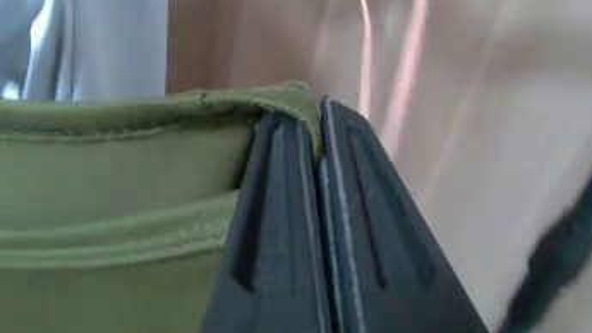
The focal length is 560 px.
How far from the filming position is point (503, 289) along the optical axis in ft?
2.23

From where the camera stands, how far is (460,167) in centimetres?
61.4

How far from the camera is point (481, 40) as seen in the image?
0.54m

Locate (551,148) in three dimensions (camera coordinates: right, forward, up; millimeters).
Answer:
(256, 573, 19)

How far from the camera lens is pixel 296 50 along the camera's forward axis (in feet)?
2.02

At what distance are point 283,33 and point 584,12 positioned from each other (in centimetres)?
28.9

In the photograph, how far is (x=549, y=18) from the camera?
511 millimetres

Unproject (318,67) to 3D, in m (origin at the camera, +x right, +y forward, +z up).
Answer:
(0.024, 0.618, 0.109)

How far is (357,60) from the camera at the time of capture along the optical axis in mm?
605

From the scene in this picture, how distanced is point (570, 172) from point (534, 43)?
14.2 centimetres

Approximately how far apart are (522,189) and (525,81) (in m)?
0.12

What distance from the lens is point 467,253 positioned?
2.180 ft

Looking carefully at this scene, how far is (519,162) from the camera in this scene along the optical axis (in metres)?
0.59

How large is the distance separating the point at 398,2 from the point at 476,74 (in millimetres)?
104

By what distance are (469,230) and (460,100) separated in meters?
0.16

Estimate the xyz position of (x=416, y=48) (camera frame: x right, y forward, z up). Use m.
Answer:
(0.121, 0.570, 0.119)

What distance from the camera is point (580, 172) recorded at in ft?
1.90
